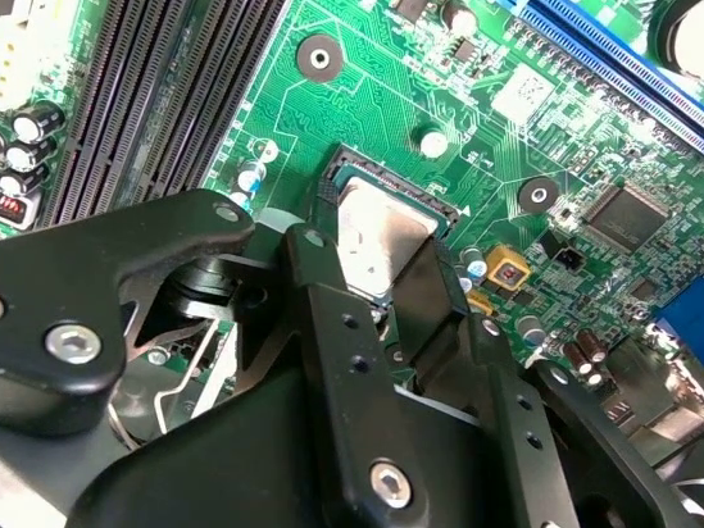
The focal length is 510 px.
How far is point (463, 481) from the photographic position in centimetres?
7.9

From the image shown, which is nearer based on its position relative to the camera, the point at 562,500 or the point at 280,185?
the point at 562,500

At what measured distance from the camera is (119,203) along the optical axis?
0.15 meters

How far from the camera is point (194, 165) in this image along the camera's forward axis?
5.53 inches

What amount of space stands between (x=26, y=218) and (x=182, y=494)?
0.403 ft

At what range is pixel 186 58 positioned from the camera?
0.416ft

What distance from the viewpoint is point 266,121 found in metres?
0.14

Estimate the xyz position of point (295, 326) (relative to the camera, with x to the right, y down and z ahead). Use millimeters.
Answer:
(-10, 11, 92)

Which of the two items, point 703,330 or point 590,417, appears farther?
point 703,330

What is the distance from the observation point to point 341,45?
129mm

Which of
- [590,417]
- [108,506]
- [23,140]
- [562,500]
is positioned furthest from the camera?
[23,140]

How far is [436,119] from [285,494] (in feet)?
0.35

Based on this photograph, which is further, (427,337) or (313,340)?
(427,337)

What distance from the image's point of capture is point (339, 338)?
0.09 m

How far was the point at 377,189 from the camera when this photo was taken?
0.475 ft

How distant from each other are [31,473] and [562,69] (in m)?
0.14

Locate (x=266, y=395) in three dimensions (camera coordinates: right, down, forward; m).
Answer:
(-0.013, 0.020, 0.076)

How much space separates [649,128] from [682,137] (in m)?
0.01

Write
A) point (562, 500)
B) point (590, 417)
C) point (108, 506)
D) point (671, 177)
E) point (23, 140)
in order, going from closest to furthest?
point (108, 506) → point (562, 500) → point (590, 417) → point (23, 140) → point (671, 177)

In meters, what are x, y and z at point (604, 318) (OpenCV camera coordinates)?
(0.089, 0.019, 0.178)

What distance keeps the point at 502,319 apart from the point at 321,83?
101mm

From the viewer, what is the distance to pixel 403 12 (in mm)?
123

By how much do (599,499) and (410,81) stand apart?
10.6 cm
